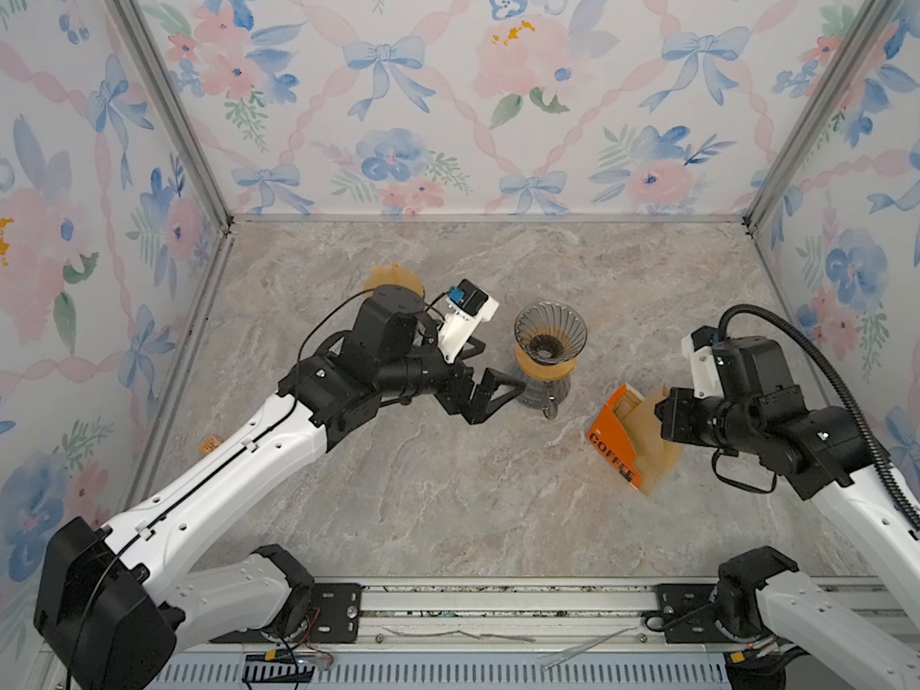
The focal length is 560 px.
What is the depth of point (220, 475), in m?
0.463
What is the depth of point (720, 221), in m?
1.277
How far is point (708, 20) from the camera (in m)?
0.956
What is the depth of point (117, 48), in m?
0.909
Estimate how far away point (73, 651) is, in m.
0.416
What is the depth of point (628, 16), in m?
0.950
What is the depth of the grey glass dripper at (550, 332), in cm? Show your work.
Endpoints: (550, 299), (550, 364)
True size: about 10.7 cm
Apparent size = 364 - 299 = 65 px
Depth = focal length * true size / apparent size = 560 * 10.7 / 65 = 92.2 cm
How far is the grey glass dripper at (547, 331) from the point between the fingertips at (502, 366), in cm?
20.1
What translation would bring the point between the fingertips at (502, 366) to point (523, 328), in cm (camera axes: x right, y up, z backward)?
4.4, 3.6, -14.5
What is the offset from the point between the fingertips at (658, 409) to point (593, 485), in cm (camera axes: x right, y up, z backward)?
-6.9, -14.1, -9.2
